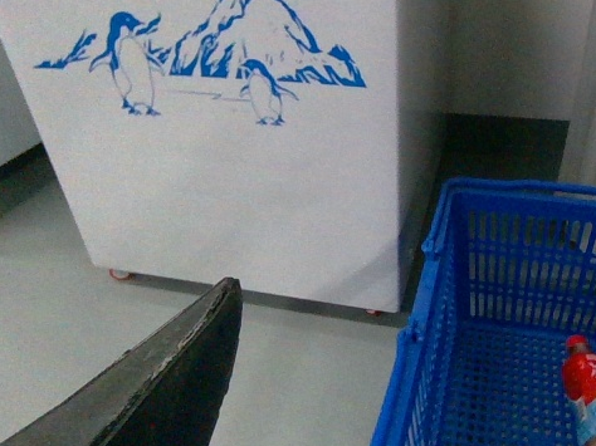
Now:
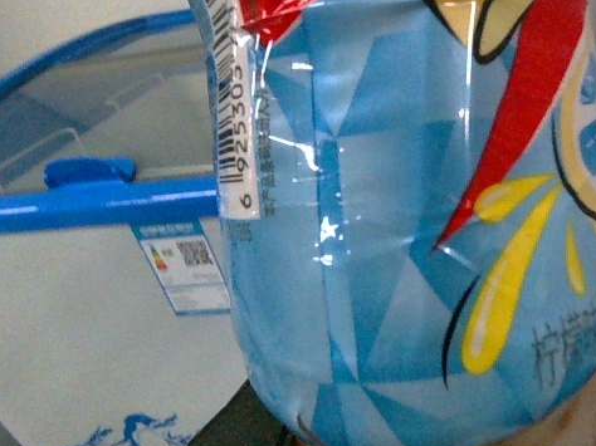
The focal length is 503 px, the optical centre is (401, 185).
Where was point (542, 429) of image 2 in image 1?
out of view
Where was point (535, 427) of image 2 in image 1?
out of view
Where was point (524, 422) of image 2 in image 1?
out of view
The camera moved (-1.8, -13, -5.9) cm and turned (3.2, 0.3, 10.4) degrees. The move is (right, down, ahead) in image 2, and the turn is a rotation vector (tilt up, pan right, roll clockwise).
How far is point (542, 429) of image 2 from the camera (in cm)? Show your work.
Same point in image 1: out of view, so can't triangulate
Depth ≈ 6.8 cm
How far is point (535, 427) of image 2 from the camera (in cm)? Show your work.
Same point in image 1: out of view, so can't triangulate
Depth ≈ 6.8 cm
